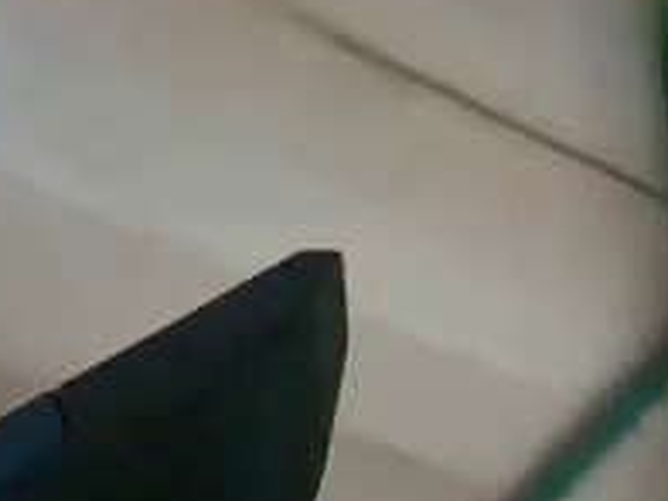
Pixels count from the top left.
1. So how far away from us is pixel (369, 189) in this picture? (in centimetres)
16.5
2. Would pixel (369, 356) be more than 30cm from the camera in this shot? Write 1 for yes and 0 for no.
0
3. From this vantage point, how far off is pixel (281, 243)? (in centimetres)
17.2
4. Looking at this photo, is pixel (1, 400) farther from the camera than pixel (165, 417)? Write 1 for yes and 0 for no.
1
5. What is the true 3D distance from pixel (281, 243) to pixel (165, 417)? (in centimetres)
9.5
